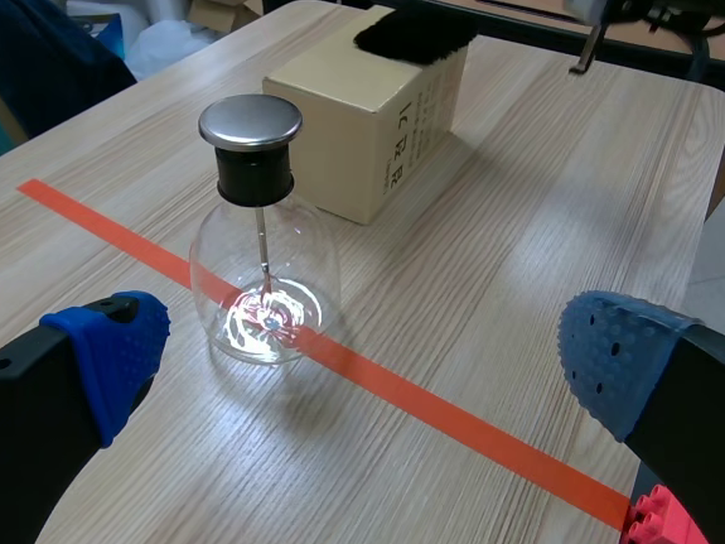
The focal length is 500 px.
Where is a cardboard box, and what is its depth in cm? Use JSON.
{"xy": [376, 112], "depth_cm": 33.8}
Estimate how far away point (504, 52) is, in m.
0.617
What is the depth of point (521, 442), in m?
0.286
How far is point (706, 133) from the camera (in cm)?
49.3
